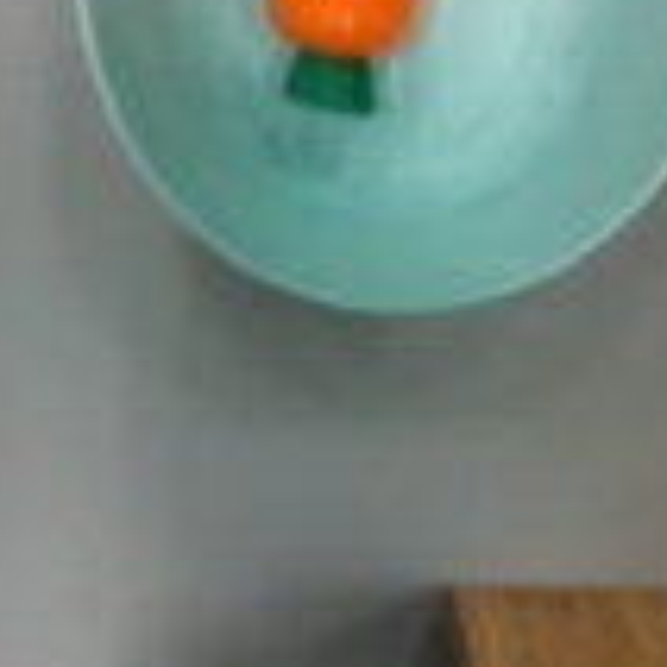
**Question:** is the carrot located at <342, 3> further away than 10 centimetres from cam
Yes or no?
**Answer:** yes

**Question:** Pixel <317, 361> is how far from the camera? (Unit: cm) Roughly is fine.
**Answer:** Close to 26 centimetres.

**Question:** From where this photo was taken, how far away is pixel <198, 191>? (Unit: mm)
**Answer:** Pixel <198, 191> sits about 205 millimetres away.

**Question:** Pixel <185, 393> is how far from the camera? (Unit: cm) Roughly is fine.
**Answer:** 26 centimetres.

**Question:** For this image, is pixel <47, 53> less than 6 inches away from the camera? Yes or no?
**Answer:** no

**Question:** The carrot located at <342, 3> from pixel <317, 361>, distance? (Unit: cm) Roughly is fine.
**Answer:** I'd say 10 centimetres.

